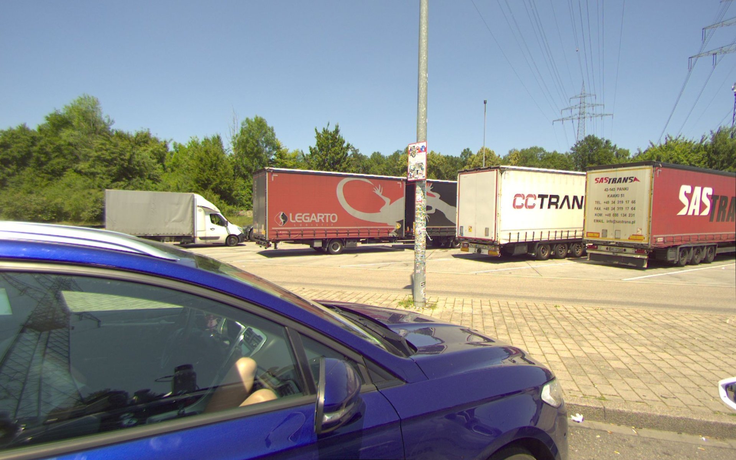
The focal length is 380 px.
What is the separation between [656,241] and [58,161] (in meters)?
53.2

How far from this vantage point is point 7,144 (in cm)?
3740

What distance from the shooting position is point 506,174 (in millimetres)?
15955

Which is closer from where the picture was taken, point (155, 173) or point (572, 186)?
point (572, 186)

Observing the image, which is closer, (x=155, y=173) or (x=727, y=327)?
(x=727, y=327)

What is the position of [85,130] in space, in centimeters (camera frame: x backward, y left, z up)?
(-4052, 3063, 1061)

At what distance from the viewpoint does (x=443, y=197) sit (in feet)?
74.8

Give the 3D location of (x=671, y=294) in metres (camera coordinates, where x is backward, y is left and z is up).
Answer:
(-8.96, -7.13, -1.40)

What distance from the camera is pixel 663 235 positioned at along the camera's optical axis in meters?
15.0

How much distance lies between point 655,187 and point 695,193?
3595mm

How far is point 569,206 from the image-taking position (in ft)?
60.2

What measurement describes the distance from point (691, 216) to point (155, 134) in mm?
54114

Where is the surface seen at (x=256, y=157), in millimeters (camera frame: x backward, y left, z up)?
(-40777, 12343, 7816)

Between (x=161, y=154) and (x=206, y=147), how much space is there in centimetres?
1130

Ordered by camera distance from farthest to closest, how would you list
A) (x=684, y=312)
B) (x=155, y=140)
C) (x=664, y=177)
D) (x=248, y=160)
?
1. (x=155, y=140)
2. (x=248, y=160)
3. (x=664, y=177)
4. (x=684, y=312)

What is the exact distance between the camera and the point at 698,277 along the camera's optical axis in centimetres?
1230

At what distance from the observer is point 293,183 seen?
1787 centimetres

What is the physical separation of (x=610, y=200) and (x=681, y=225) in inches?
133

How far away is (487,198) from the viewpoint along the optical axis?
16.2 meters

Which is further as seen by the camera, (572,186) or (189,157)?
(189,157)

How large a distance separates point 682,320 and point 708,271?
425 inches

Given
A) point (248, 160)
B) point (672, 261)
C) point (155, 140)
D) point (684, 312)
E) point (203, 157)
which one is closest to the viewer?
point (684, 312)

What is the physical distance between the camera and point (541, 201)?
17275 millimetres
